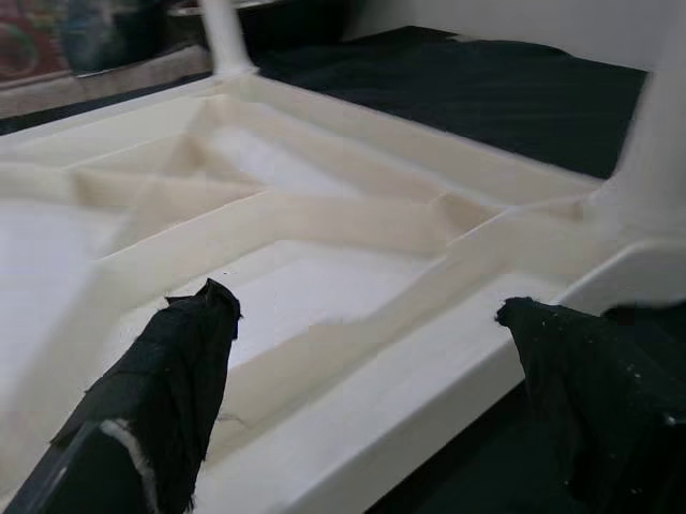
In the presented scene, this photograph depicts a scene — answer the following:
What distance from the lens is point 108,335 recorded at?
0.203m

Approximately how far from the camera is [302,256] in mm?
231

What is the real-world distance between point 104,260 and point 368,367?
13.7cm

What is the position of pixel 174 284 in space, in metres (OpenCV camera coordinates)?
(-0.090, 0.015, 0.225)

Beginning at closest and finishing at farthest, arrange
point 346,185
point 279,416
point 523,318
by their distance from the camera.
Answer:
point 523,318 < point 279,416 < point 346,185

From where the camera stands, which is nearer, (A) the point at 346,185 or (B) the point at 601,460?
(B) the point at 601,460

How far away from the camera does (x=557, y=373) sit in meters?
0.080

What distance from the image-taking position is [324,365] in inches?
6.09

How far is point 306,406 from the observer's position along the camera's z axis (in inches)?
5.86

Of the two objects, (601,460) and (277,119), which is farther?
(277,119)

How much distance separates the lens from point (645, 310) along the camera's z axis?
16.9cm

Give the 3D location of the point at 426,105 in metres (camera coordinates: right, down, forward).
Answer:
(0.074, -0.142, 0.411)

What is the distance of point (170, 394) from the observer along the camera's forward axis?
6.7cm

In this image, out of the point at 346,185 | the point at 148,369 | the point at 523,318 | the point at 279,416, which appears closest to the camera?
the point at 148,369

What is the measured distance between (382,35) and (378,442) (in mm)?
809

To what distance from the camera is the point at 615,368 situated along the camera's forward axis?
0.066m

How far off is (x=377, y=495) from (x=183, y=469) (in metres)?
0.065

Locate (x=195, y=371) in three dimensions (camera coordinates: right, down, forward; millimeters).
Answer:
(-27, 20, 77)

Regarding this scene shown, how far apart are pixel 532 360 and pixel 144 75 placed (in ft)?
3.170

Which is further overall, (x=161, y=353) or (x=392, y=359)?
(x=392, y=359)

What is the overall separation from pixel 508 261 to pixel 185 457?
0.510ft

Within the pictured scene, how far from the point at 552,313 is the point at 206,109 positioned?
0.414m

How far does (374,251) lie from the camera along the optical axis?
0.225 m
